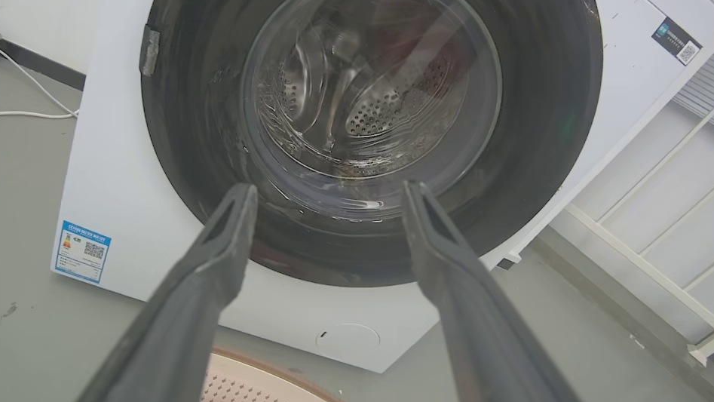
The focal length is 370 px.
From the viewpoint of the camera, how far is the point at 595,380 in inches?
46.76

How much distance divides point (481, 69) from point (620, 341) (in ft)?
5.015

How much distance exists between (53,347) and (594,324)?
1663mm

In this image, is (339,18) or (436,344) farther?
(436,344)

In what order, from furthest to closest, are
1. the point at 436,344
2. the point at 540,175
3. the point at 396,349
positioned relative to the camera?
the point at 436,344 > the point at 396,349 > the point at 540,175

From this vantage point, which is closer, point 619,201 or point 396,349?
point 396,349

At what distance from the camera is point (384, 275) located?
532 mm

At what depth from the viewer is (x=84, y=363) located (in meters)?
0.515

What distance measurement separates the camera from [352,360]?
0.719 m

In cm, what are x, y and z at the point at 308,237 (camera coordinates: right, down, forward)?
(-6.6, 5.0, 50.7)

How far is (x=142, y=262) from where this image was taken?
0.547 metres

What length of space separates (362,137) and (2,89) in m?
0.937

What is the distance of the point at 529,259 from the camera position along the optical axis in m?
1.586

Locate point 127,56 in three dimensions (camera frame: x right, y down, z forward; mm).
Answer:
(-244, -152, 368)

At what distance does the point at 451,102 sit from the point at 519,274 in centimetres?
117.4

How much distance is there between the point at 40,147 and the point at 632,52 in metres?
1.050

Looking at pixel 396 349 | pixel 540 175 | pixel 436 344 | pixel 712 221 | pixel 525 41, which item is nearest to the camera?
pixel 525 41

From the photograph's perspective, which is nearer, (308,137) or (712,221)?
(308,137)

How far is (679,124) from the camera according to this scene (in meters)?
1.531

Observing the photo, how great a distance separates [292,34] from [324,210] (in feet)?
0.766

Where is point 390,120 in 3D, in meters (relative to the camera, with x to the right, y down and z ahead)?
(0.044, -0.107, 0.492)

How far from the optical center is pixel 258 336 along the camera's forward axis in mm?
663

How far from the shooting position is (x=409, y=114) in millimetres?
485
